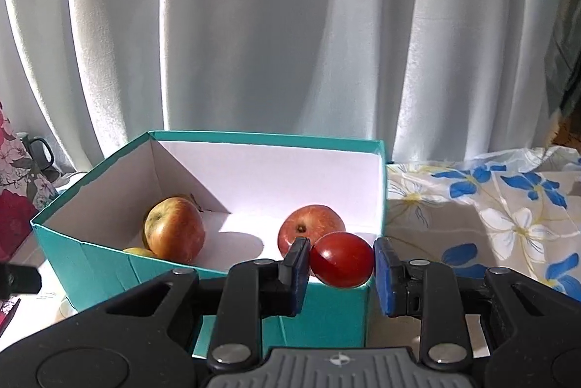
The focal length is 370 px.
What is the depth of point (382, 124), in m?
0.544
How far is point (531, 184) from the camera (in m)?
0.497
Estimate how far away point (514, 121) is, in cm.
54.1
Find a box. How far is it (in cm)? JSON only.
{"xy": [88, 261], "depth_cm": 22.1}
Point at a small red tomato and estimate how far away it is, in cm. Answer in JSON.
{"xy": [341, 261], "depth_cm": 12.8}
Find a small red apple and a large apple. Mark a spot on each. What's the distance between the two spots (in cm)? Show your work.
Small red apple: pixel (310, 223), depth ≈ 33.8 cm
Large apple: pixel (173, 229), depth ≈ 32.1 cm
Gap across the image ≈ 13.1 cm
Depth gap = 33.8 − 32.1 = 1.7 cm
Total distance = √(gap across the image² + depth gap²) = √(13.1² + 1.7²) = 13.2 cm
